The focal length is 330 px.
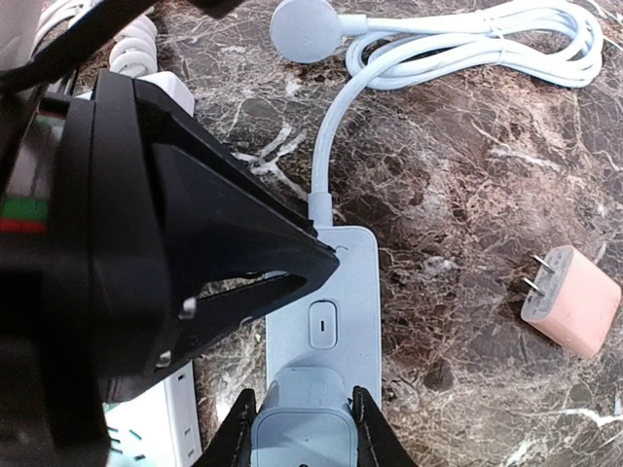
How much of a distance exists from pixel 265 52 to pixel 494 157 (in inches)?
5.56

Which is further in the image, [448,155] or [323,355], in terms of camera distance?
[448,155]

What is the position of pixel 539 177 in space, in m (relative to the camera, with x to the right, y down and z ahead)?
(0.131, -0.031, 0.150)

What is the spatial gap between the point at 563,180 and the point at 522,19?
0.338 feet

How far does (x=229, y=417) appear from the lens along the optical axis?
0.075m

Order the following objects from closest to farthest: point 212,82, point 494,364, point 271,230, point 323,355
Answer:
point 271,230, point 323,355, point 494,364, point 212,82

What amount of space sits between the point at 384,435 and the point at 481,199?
0.129 metres

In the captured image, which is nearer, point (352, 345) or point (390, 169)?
point (352, 345)

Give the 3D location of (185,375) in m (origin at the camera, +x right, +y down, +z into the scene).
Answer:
(-0.056, 0.068, 0.144)

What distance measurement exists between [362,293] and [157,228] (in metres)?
0.095

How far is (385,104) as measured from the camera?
0.163 metres

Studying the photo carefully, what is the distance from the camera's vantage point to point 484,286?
147 mm

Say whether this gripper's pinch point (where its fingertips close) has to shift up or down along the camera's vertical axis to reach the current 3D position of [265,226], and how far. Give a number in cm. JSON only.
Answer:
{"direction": "up", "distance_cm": 5.4}

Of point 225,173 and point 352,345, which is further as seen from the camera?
point 352,345

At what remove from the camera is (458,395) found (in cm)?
14.2

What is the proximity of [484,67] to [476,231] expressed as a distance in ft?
0.328

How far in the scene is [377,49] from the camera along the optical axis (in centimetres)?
16.4

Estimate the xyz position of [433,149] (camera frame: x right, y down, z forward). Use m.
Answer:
(0.067, -0.043, 0.158)

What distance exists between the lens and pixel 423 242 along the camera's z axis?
153 mm

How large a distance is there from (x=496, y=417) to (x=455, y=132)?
0.504 ft

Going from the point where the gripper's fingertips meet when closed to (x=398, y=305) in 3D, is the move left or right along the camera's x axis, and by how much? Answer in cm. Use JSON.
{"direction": "right", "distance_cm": 4.5}

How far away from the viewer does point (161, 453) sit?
0.122 meters

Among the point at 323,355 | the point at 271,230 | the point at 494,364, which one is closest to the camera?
the point at 271,230

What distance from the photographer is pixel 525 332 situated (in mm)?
142

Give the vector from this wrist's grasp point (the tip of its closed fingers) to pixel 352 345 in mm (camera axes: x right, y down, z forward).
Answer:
(18, -11, 23)

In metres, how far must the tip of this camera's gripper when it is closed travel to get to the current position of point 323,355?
0.025

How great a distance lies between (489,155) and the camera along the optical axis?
0.155m
